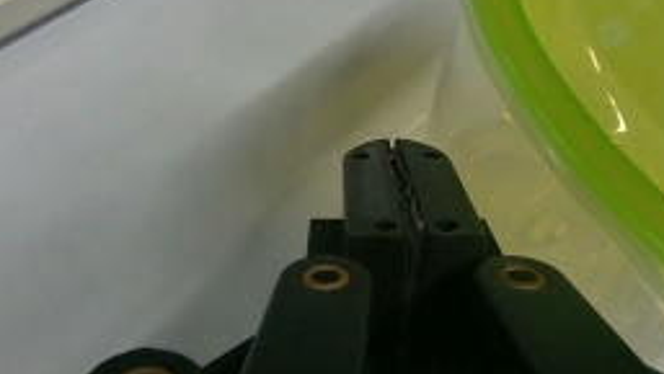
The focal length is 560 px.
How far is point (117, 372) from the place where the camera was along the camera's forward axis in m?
0.061

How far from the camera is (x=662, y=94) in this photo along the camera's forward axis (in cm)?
17.2

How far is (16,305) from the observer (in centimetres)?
11.1

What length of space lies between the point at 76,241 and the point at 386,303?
73mm

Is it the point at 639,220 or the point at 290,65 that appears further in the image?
the point at 290,65

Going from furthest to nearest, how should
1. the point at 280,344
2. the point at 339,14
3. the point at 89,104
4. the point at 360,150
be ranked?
1. the point at 339,14
2. the point at 89,104
3. the point at 360,150
4. the point at 280,344

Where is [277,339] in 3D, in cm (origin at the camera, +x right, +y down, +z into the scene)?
(-0.6, 1.7, 6.2)

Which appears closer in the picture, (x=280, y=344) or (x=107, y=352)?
(x=280, y=344)

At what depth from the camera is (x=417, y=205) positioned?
88 millimetres

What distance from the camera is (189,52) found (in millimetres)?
147

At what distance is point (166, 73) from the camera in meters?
0.143

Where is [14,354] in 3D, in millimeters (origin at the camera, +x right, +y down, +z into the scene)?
(-60, 32, 107)

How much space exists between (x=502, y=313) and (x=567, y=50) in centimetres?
12.8

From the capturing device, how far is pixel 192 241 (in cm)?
12.3

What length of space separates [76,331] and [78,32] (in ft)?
0.256

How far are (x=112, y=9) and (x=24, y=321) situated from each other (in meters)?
0.084

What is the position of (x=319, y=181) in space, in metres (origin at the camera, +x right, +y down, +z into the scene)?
(-0.003, -0.001, 0.135)

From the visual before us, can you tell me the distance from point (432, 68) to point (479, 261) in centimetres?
9.1

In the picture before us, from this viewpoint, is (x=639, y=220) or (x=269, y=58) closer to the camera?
(x=639, y=220)

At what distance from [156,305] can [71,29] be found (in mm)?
78

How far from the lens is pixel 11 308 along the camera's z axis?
11.1 centimetres

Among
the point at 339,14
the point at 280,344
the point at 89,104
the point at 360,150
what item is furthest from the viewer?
the point at 339,14

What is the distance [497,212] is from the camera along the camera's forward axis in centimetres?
13.9
